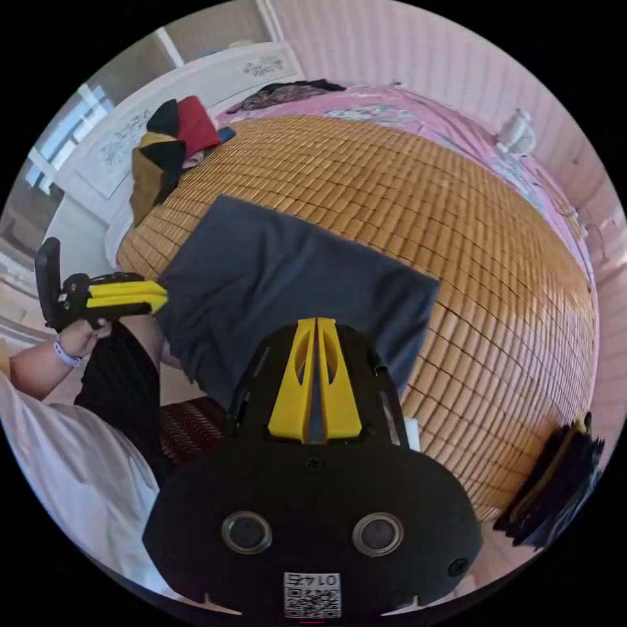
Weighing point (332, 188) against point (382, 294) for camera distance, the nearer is point (382, 294).
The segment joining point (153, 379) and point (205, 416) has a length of nineteen centimetres.
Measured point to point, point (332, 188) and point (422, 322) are twenty-seven centimetres apart.
